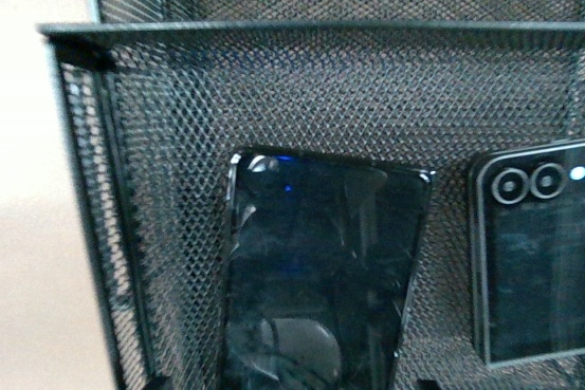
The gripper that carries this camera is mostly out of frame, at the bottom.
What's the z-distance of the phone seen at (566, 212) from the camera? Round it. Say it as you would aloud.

Fourteen centimetres.

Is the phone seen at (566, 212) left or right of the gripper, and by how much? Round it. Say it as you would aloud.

Right: ten centimetres.

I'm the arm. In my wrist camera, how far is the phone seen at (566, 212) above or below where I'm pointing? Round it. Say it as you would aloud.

Up: seven centimetres.

